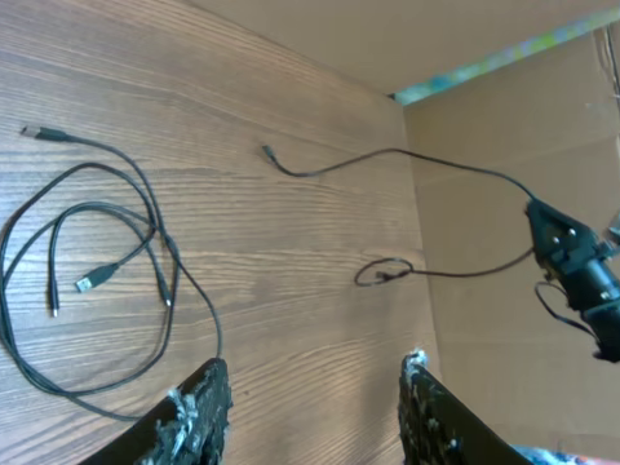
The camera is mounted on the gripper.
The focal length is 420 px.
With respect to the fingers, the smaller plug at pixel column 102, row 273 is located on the left.
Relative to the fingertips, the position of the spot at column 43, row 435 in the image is lower.
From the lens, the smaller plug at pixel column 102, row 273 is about 0.463 m away.
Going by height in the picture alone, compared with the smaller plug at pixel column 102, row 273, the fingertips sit lower.
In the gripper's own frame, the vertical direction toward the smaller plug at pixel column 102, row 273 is down.
